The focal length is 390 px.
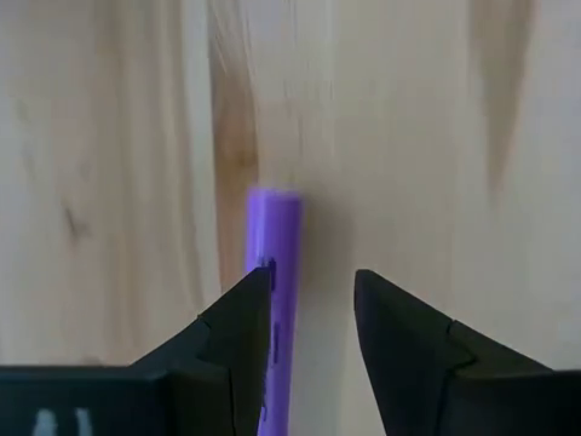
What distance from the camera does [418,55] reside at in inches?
5.62

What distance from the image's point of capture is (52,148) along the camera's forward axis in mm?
133

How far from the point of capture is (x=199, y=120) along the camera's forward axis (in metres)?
0.137

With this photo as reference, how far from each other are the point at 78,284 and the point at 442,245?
0.134 meters

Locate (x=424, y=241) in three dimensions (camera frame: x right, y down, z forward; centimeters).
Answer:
(5.0, 0.9, 14.9)

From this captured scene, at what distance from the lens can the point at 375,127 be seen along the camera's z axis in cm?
14.3

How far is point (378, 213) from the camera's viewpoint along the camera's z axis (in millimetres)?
146

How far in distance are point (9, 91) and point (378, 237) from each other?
0.454ft

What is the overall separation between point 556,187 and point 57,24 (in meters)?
0.190

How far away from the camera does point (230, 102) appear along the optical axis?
5.42 inches

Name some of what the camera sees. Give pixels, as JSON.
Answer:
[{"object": "purple marker", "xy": [279, 273]}]

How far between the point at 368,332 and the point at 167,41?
0.114m

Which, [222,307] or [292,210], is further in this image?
[292,210]

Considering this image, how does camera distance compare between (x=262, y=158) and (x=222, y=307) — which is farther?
(x=262, y=158)

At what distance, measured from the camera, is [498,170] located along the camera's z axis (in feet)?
0.490

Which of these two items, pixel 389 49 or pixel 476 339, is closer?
pixel 476 339

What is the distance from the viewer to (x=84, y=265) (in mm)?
137

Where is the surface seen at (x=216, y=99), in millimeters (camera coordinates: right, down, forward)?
(-26, -41, 137)
